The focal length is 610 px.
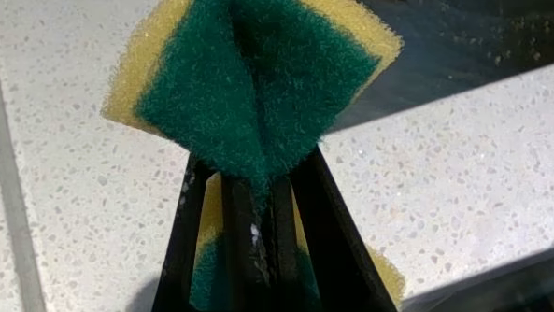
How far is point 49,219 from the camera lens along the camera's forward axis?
0.31 m

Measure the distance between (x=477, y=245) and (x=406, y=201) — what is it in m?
0.04

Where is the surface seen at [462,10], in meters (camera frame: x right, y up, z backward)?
(0.199, 0.158, -0.691)

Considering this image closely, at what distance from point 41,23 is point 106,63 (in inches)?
1.95

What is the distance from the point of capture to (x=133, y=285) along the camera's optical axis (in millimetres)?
301

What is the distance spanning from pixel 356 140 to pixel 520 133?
9.4 cm

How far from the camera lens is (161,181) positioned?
32.5cm

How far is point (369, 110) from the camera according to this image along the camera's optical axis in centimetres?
61.6

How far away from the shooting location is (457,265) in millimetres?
317

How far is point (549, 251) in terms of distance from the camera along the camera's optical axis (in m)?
0.33

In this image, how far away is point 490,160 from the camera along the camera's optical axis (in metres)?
0.34

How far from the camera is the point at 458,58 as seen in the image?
0.66 metres

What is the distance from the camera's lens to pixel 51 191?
0.31m

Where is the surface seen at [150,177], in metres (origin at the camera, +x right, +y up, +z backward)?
(-0.068, -0.011, -0.325)

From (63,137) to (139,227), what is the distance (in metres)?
0.07

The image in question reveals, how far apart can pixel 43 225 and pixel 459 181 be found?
0.718ft

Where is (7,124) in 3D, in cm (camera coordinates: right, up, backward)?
(-14.7, 1.7, -31.8)

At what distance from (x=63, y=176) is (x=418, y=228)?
0.612 feet
